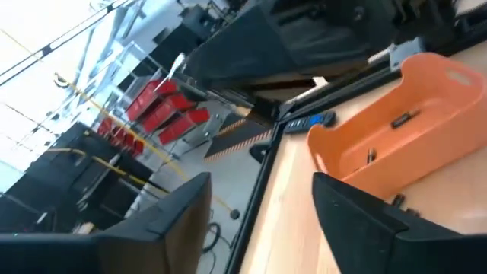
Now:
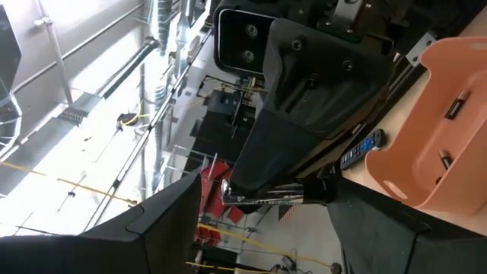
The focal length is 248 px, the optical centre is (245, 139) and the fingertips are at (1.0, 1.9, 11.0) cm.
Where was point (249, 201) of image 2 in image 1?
[199, 89]
